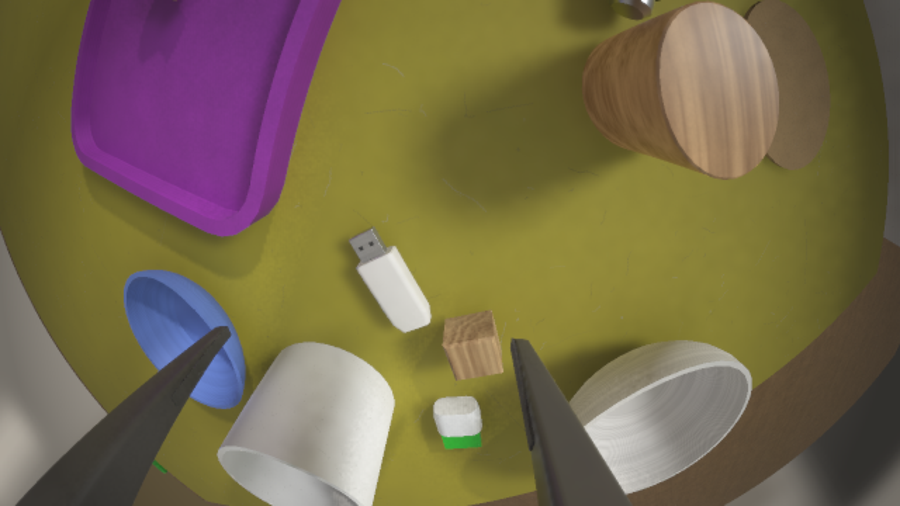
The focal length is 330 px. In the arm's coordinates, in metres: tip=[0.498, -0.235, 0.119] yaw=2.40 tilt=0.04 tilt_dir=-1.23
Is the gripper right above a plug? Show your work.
Plug: at (390, 281)
Going straight down, the gripper lands at: (384, 273)
Offset right in the picture ≈ 0.003 m
Offset up in the picture ≈ -0.004 m
Picture right, in the arm's axes = (cos(yaw), sin(yaw)) = (cos(2.40), sin(2.40)) = (-0.737, 0.675)
Picture up, in the arm's axes = (-sin(yaw), cos(yaw)) = (-0.675, -0.737)
Move = offset right × picture right + offset up × picture up = 0.003 × (-0.737, 0.675) + (-0.004) × (-0.675, -0.737) = (0.000, 0.005) m
New position = tip + move = (0.498, -0.235) + (0.000, 0.005) = (0.498, -0.230) m
Distance to move = √(0.000² + 0.005²) = 0.005 m
Lined up (within 0.02 m)? 0.005 < 0.02, so yes
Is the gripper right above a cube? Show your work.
Cube: at (473, 346)
Going straight down, the gripper lands at: (384, 273)
Offset right in the picture ≈ 0.038 m
Offset up in the picture ≈ -0.029 m
Picture right, in the arm's axes = (cos(yaw), sin(yaw)) = (cos(2.40), sin(2.40)) = (-0.737, 0.675)
Picture up, in the arm's axes = (-sin(yaw), cos(yaw)) = (-0.675, -0.737)
Move = offset right × picture right + offset up × picture up = 0.038 × (-0.737, 0.675) + (-0.029) × (-0.675, -0.737) = (-0.008, 0.047) m
New position = tip + move = (0.498, -0.235) + (-0.008, 0.047) = (0.490, -0.188) m
Distance to move = √((-0.008)² + 0.047²) = 0.048 m
Lined up (within 0.02 m)? 0.048 ≥ 0.02, so no
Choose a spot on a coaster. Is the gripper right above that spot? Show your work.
Coaster: at (789, 127)
Going straight down, the gripper lands at: (384, 273)
Offset right in the picture ≈ 0.212 m
Offset up in the picture ≈ 0.083 m
Picture right, in the arm's axes = (cos(yaw), sin(yaw)) = (cos(2.40), sin(2.40)) = (-0.737, 0.675)
Picture up, in the arm's axes = (-sin(yaw), cos(yaw)) = (-0.675, -0.737)
Move = offset right × picture right + offset up × picture up = 0.212 × (-0.737, 0.675) + 0.083 × (-0.675, -0.737) = (-0.212, 0.082) m
New position = tip + move = (0.498, -0.235) + (-0.212, 0.082) = (0.286, -0.153) m
Distance to move = √((-0.212)² + 0.082²) = 0.227 m
Lined up (within 0.02 m)? 0.227 ≥ 0.02, so no
